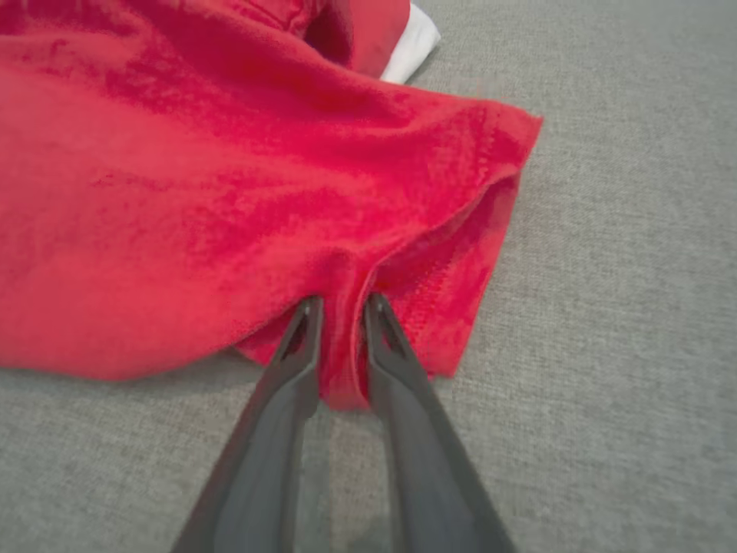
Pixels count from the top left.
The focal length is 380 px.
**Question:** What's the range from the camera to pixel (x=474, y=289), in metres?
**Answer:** 0.110 metres

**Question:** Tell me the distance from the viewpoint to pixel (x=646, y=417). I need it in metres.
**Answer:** 0.097 metres

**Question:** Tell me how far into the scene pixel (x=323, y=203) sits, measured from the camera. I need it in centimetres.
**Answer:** 11.0 centimetres

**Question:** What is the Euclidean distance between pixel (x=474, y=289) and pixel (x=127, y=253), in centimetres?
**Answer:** 9.6 centimetres

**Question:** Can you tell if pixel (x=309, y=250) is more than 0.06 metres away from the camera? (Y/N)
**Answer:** Y

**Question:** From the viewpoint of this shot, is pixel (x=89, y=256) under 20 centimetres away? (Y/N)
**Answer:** Y

